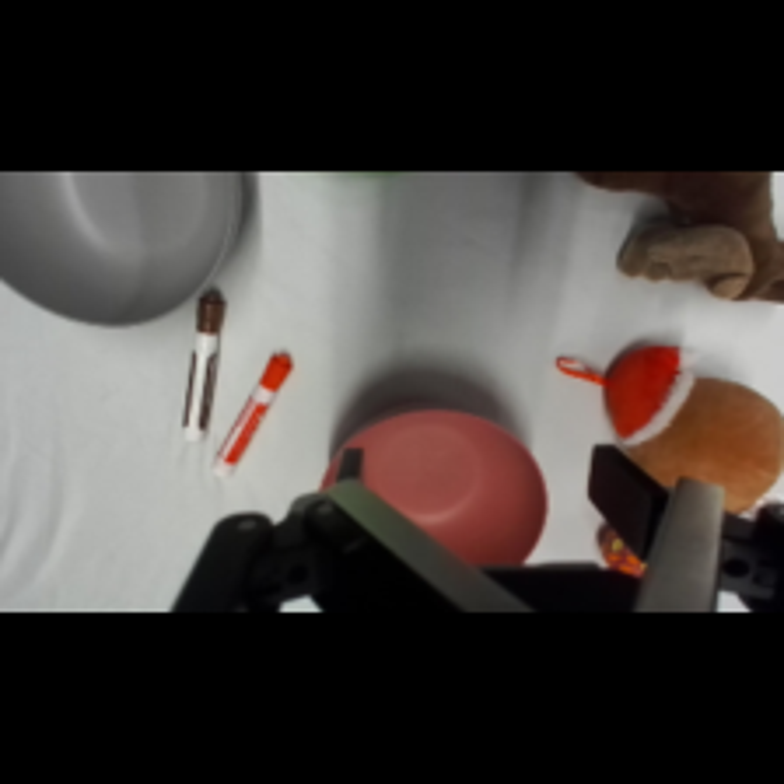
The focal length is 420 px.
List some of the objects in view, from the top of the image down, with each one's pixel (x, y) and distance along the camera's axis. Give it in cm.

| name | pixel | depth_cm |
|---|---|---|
| brown stuffed animal | [722, 236] | 25.1 |
| gray bowl | [85, 246] | 30.7 |
| brown marker | [211, 306] | 31.4 |
| red marker | [278, 372] | 33.4 |
| plush toy with santa hat | [677, 425] | 29.8 |
| pink bowl | [456, 477] | 37.6 |
| orange patterned object | [614, 554] | 37.4 |

